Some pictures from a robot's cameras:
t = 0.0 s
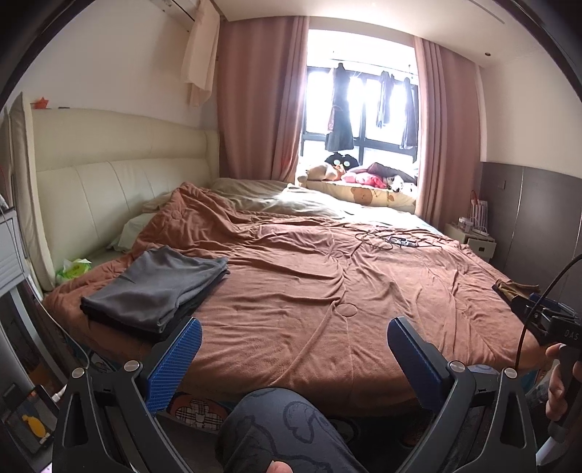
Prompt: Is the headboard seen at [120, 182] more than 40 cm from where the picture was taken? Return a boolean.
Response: true

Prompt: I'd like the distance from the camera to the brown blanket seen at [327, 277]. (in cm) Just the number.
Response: 68.6

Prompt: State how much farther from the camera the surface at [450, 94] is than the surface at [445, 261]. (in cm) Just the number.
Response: 48.5

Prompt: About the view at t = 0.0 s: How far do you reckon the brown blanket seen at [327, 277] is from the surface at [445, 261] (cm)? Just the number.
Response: 57.8

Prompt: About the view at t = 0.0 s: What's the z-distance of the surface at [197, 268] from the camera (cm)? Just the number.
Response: 55.7

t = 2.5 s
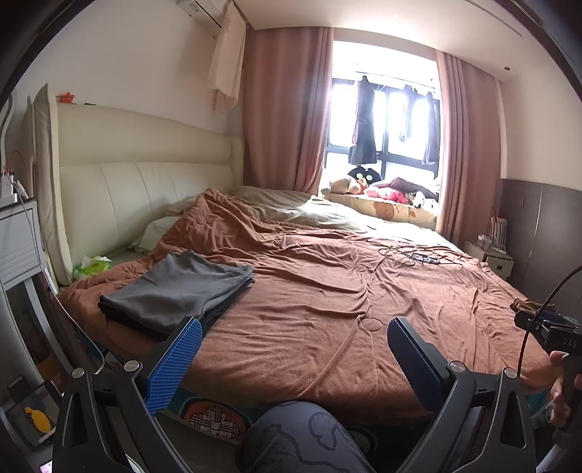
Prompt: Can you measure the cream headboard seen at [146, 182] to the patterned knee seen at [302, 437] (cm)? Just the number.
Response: 109.5

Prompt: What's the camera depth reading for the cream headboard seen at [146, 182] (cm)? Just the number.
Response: 84.7

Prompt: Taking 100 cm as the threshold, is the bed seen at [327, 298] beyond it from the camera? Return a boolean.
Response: false

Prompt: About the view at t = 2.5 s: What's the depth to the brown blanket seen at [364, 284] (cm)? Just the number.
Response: 72.1

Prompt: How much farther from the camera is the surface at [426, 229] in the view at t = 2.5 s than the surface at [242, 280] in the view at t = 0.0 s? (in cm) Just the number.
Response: 106.9

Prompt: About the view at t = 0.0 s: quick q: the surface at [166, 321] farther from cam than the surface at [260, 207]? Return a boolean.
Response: false

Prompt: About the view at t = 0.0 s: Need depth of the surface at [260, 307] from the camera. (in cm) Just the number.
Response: 51.5

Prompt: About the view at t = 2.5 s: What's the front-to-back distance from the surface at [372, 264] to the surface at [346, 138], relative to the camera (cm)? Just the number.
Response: 145.5

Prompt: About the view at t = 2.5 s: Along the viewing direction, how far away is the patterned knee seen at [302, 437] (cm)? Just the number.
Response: 21.7

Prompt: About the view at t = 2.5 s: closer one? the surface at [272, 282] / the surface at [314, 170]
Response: surface at [272, 282]

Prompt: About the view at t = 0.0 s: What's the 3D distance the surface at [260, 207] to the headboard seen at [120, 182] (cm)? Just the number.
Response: 79.6

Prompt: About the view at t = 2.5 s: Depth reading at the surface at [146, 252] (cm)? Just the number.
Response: 81.3

